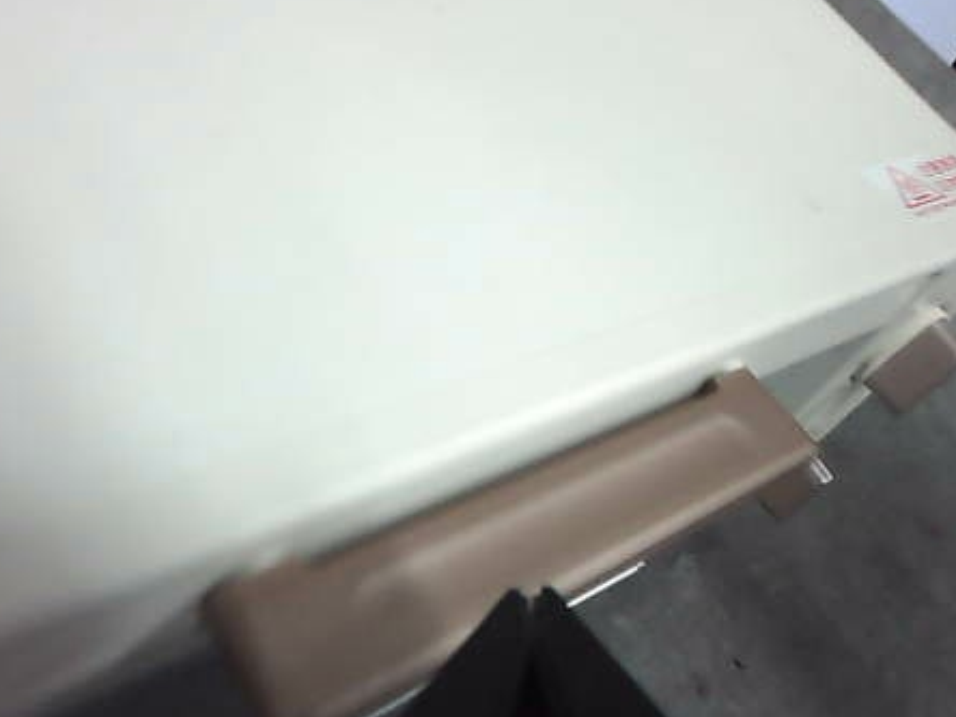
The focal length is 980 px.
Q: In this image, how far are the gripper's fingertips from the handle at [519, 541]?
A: 55 millimeters
